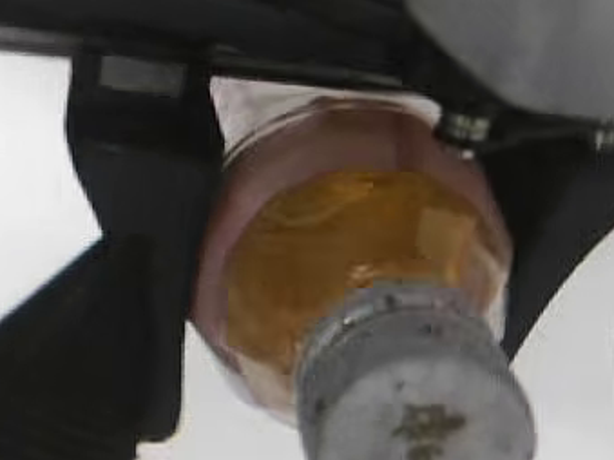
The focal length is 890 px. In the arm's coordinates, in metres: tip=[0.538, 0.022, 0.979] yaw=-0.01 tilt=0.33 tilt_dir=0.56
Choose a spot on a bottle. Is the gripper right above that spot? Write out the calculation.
Bottle: at (348, 234)
Going straight down, the gripper lands at: (398, 297)
Gap right in the image ~ 0.000 m
Gap up in the image ~ 0.000 m
Image right, in the arm's axes = (cos(yaw), sin(yaw)) = (cos(-0.01), sin(-0.01)) = (1.000, -0.010)
Image up, in the arm's axes = (-sin(yaw), cos(yaw)) = (0.010, 1.000)
Move = gap right * image right + gap up * image up = 0.000 * (1.000, -0.010) + 0.000 * (0.010, 1.000) = (0.000, 0.000) m
Target = tip + move = (0.538, 0.022) + (0.000, 0.000) = (0.538, 0.022) m
Length of the move = sqrt(0.000**2 + 0.000**2) = 0.000 m
Lined up (within 0.02 m)? 0.000 < 0.02, so yes
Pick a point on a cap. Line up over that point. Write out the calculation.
Cap: at (417, 433)
Going straight down, the gripper lands at: (398, 297)
Gap right in the image ~ -0.002 m
Gap up in the image ~ -0.011 m
Image right, in the arm's axes = (cos(yaw), sin(yaw)) = (cos(-0.01), sin(-0.01)) = (1.000, -0.010)
Image up, in the arm's axes = (-sin(yaw), cos(yaw)) = (0.010, 1.000)
Move = gap right * image right + gap up * image up = -0.002 * (1.000, -0.010) + (-0.011) * (0.010, 1.000) = (-0.002, -0.011) m
Target = tip + move = (0.538, 0.022) + (-0.002, -0.011) = (0.536, 0.011) m
Length of the move = sqrt((-0.002)**2 + (-0.011)**2) = 0.011 m
Lined up before moving (within 0.02 m)? 0.011 < 0.02, so yes
